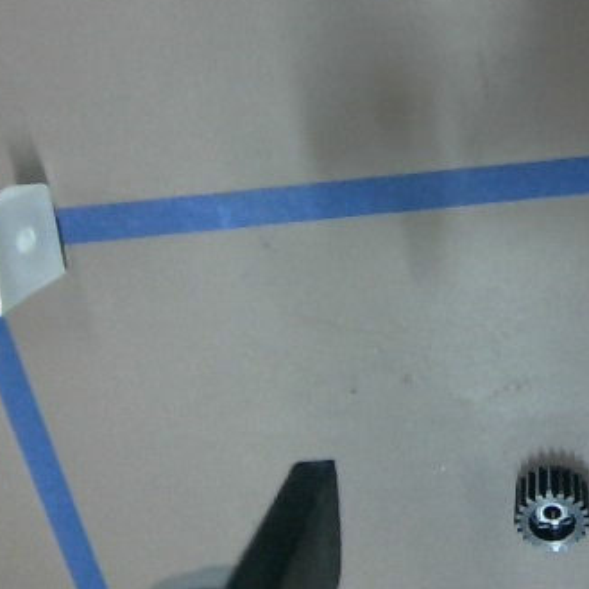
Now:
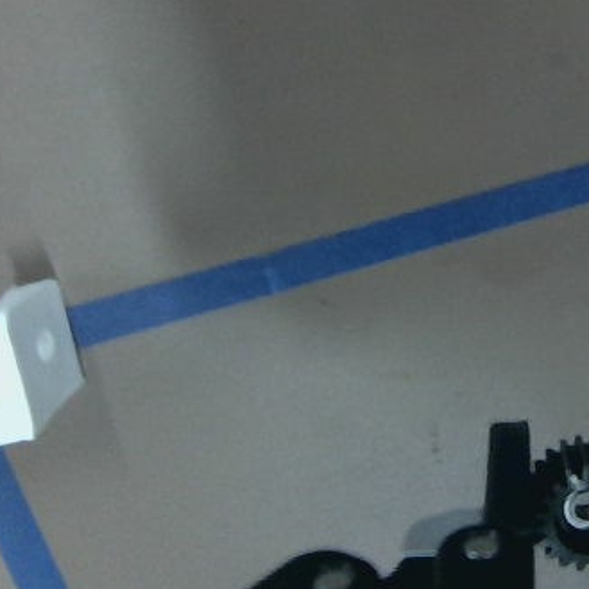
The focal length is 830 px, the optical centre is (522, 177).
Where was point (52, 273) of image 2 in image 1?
[45, 177]
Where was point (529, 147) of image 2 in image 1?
[465, 140]
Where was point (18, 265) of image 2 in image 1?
[18, 166]
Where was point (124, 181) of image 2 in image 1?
[107, 112]
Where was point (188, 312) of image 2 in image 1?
[152, 231]
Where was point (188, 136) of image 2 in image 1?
[162, 83]
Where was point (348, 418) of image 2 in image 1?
[280, 346]
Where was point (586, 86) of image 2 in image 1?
[527, 92]
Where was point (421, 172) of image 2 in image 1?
[362, 147]
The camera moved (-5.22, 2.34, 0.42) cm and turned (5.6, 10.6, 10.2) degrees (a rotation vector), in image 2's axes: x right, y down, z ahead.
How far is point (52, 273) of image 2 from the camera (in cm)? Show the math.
Same point in image 1: (45, 177)
Lens distortion: small
With the camera's turn undone = (45, 177) rotated by (-5.6, -10.6, -10.2) degrees = (-176, 377)
Parallax in x = -176 − 52 = -228 px
Pixels from centre = -176 − 522 = -698 px
Depth = (focal length × move right − pixels from centre × move ahead) / parallax = (830 × (-5.22) − (-698) × 0.42) / (-228) = (-4332.6 − (-293.16)) / (-228) = -4039.44 / (-228) = 17.7 cm
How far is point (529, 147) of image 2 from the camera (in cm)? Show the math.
Same point in image 1: (465, 140)
Lens distortion: small
With the camera's turn undone = (465, 140) rotated by (-5.6, -10.6, -10.2) degrees = (309, 246)
Parallax in x = 309 − 529 = -220 px
Pixels from centre = 309 − 522 = -213 px
Depth = (focal length × move right − pixels from centre × move ahead) / parallax = (830 × (-5.22) − (-213) × 0.42) / (-220) = (-4332.6 − (-89.46)) / (-220) = -4243.14 / (-220) = 19.3 cm
